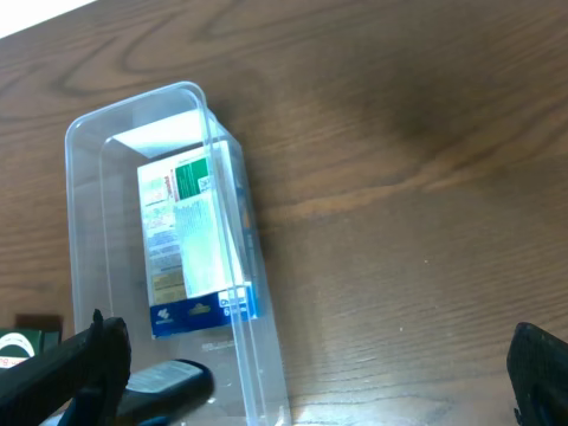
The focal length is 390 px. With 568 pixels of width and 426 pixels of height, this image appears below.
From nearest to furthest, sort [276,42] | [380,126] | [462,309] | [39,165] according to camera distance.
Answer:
[462,309] → [380,126] → [276,42] → [39,165]

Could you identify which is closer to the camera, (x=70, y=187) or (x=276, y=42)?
(x=70, y=187)

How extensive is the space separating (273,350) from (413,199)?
185 millimetres

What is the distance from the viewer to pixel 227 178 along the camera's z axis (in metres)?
0.346

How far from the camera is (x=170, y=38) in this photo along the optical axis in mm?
459

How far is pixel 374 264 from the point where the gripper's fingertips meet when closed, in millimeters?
259

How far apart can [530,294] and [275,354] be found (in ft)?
0.734

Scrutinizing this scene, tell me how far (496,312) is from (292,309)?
176mm

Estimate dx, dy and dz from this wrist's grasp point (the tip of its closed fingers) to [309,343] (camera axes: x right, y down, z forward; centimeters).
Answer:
(1.5, 8.4, 25.3)

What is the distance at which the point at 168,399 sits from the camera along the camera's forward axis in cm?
26.9

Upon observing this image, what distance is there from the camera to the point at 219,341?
373mm

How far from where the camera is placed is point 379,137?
36.2 cm

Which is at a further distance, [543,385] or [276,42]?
[276,42]

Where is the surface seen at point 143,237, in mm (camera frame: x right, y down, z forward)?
(-132, 23, 378)

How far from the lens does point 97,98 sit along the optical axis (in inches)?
18.69

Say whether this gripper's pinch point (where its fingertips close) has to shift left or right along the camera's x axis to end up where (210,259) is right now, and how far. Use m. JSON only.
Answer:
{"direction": "left", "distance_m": 0.073}

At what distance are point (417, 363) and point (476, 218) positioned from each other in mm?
136

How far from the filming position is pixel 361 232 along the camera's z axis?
0.351 metres

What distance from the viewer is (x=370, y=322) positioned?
1.097 feet

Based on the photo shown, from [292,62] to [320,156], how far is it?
0.365ft

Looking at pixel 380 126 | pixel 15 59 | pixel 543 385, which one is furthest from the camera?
pixel 15 59

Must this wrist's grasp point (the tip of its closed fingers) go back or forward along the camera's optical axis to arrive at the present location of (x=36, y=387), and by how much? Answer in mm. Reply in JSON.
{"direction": "back", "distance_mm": 23}

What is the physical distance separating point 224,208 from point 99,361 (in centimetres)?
24.9

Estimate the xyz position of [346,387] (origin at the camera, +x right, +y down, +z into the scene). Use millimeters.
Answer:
(55, 152, 331)

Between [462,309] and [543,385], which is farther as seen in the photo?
[462,309]

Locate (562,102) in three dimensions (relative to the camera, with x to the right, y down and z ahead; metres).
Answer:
(0.248, -0.098, 0.317)

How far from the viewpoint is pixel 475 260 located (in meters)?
0.317
